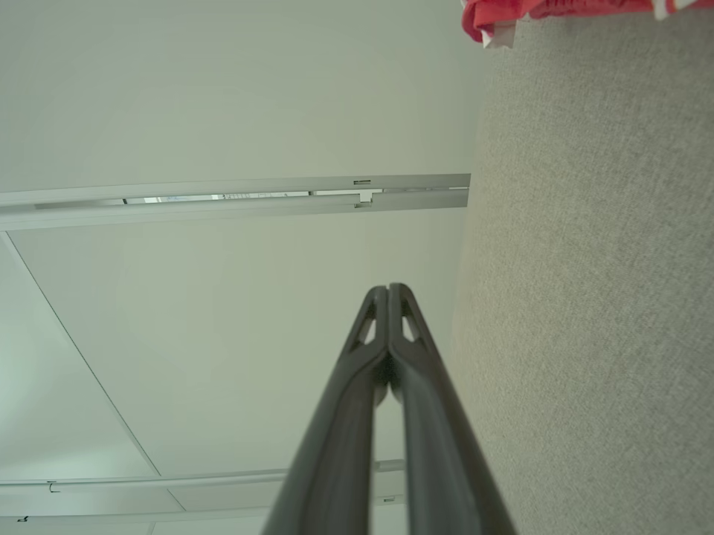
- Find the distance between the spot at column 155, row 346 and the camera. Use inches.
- ~35.1 in
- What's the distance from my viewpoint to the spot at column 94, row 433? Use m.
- ~1.025 m
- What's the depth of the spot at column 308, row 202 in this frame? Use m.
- ~0.742 m
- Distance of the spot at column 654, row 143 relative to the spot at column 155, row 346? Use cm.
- ~98.9 cm
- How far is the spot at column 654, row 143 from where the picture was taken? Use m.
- ~0.148 m
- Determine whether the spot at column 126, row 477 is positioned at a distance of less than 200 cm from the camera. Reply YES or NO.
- YES
